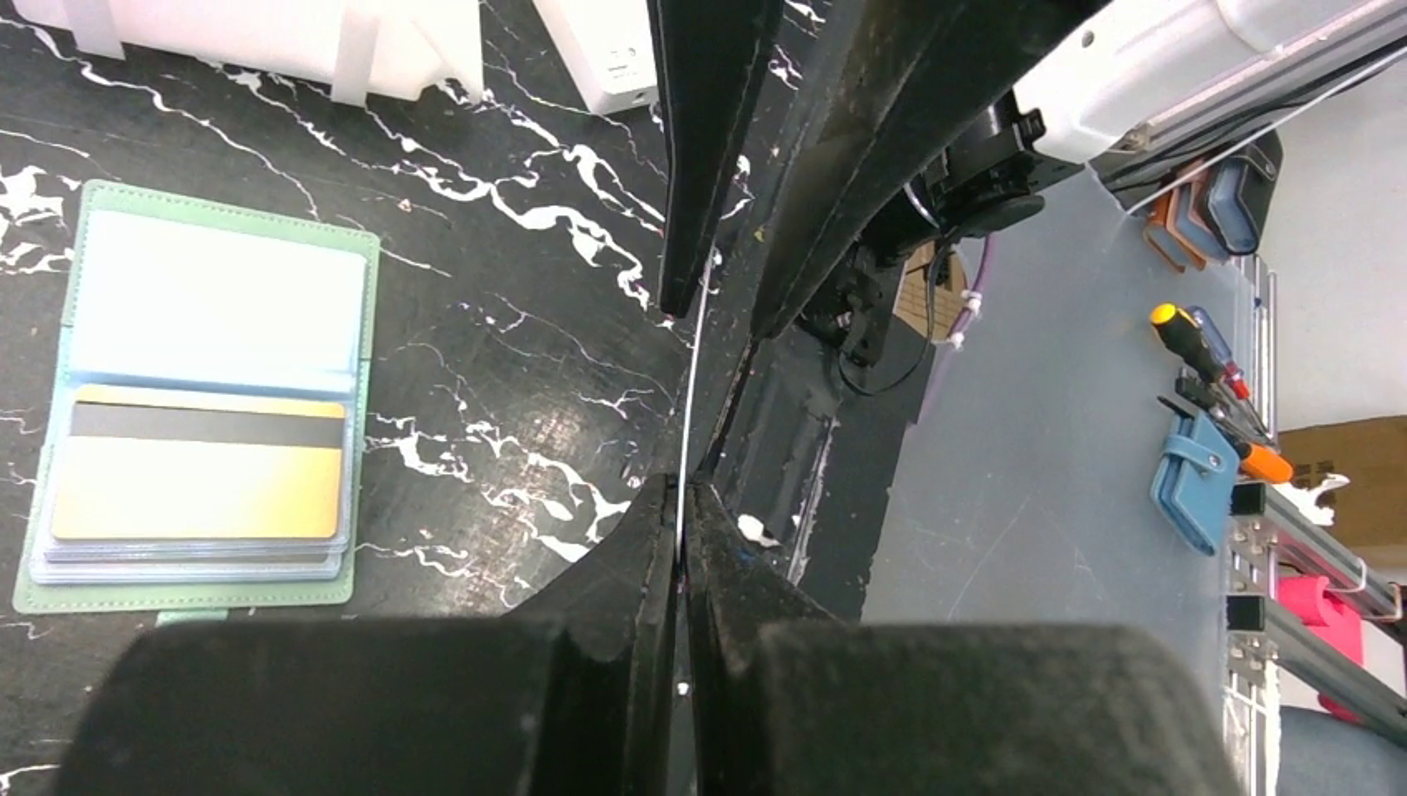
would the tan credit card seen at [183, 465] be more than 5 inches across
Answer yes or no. no
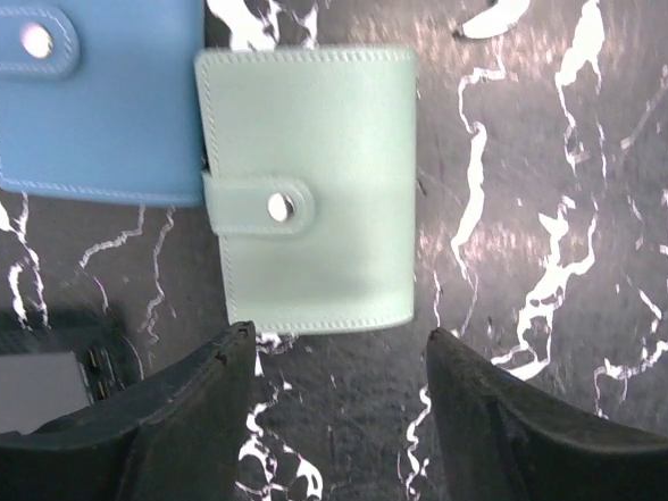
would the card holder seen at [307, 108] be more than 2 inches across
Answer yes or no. yes
